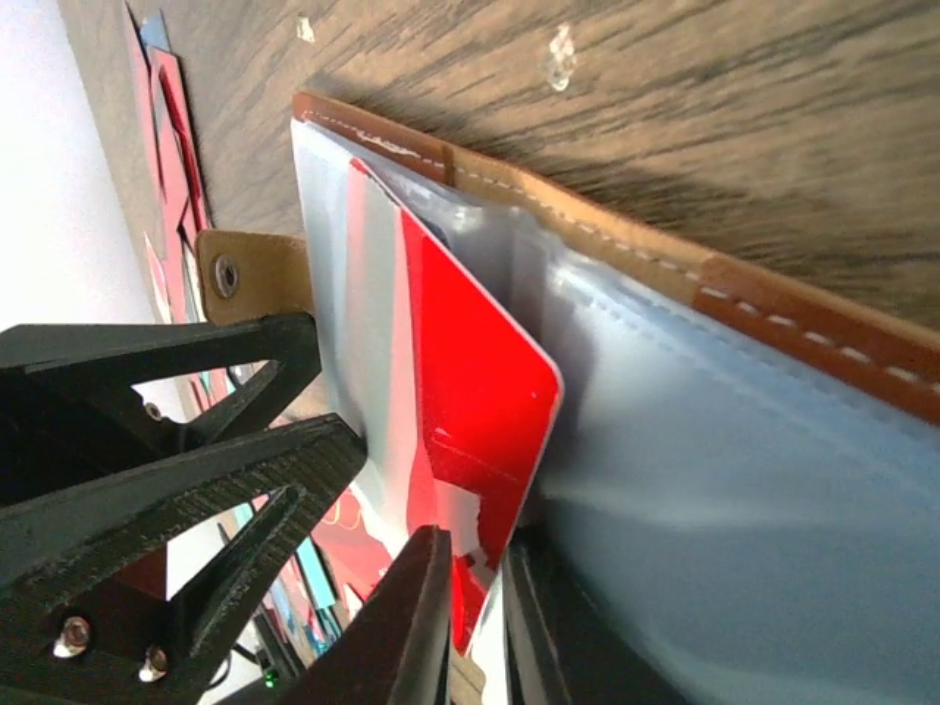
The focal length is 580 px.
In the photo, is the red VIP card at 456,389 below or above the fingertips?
above

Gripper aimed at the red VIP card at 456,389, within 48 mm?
yes

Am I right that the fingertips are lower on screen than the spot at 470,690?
no

